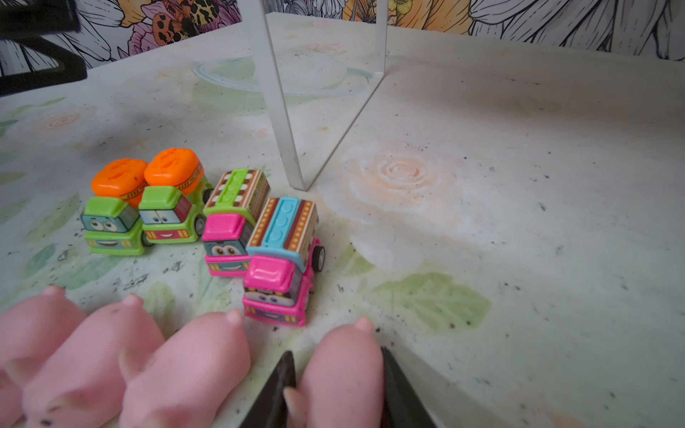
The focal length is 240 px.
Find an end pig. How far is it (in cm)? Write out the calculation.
Position in the image: (341, 385)
Edge pixels: (304, 372), (383, 372)
Apparent span = 383 - 304 = 79 px
Real span ≈ 2.6 cm
Depth = focal length × real span / apparent span = 240 × 2.6 / 79 = 7.9 cm
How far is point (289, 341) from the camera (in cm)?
10.9
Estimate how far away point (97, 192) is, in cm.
13.3
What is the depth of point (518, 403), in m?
0.090
